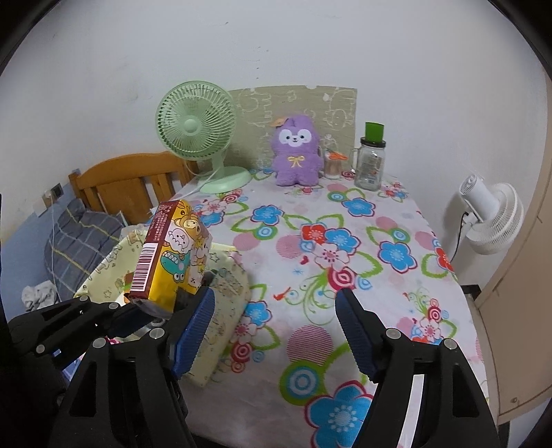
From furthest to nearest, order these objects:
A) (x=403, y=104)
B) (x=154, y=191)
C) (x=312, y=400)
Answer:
(x=154, y=191), (x=403, y=104), (x=312, y=400)

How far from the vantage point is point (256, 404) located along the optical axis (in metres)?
0.18

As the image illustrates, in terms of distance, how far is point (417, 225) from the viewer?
40.8cm

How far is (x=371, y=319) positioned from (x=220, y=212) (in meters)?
0.46

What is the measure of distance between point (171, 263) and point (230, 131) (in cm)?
45.1

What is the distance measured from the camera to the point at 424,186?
622mm

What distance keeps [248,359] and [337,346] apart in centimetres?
11.0

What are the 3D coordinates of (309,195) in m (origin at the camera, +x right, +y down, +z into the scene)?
(0.090, -0.103, 0.531)

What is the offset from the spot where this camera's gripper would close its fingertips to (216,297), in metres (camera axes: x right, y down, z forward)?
(-0.058, 0.025, 0.070)

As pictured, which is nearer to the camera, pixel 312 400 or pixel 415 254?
pixel 312 400

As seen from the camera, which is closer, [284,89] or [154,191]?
[284,89]

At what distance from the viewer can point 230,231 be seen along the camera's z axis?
0.43m

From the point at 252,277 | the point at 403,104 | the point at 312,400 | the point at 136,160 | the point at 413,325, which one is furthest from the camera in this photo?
the point at 136,160

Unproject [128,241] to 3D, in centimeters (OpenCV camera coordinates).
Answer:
(-22.8, 0.8, 27.7)

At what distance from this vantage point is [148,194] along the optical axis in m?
0.84

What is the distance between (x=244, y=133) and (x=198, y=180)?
0.22 m

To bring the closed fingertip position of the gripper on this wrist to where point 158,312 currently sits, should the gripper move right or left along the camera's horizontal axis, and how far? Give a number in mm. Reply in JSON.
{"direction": "left", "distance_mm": 68}

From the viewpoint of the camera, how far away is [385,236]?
0.39 meters

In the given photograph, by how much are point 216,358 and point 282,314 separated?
108 mm

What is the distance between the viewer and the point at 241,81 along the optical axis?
52.9 centimetres

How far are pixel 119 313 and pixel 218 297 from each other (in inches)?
4.56

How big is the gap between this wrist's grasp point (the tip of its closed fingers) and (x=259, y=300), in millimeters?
178

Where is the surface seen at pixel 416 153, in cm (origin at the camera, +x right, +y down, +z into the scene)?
(48.1, -27.9, 56.4)

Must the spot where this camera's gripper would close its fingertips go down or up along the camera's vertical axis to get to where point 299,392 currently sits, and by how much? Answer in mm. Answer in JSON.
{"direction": "down", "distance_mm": 137}

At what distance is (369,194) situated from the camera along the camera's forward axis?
20.72 inches

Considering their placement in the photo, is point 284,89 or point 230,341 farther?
point 284,89

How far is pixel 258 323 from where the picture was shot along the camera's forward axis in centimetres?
26.7
